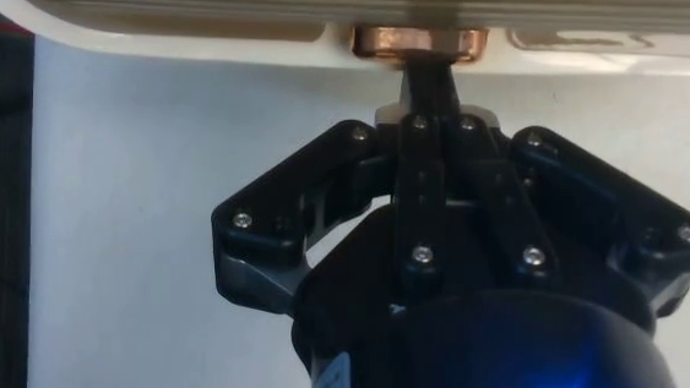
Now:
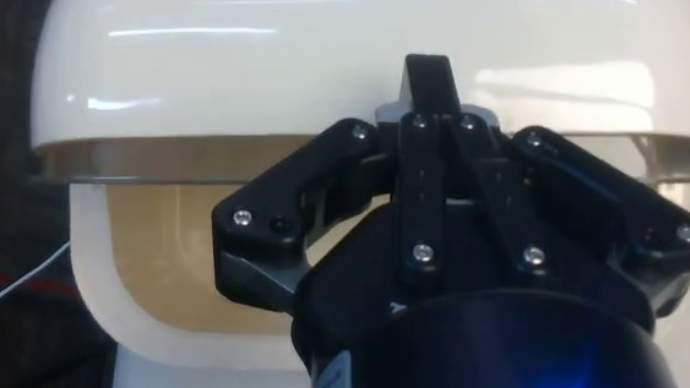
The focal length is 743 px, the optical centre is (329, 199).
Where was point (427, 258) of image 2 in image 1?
moved
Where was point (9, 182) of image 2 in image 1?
out of view
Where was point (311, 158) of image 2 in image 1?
moved
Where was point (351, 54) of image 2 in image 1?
out of view
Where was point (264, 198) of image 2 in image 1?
moved
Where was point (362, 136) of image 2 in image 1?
moved
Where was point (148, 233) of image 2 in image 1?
out of view
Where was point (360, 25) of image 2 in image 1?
out of view
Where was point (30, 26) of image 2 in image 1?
out of view
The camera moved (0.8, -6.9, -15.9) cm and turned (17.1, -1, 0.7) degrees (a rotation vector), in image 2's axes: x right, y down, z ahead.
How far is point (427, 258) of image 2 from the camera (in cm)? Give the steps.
Match in image 1: it moved, so can't triangulate
Depth by eye ≈ 14.4 cm
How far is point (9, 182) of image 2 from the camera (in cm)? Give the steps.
Match in image 1: out of view, so can't triangulate
Depth by eye ≈ 140.9 cm
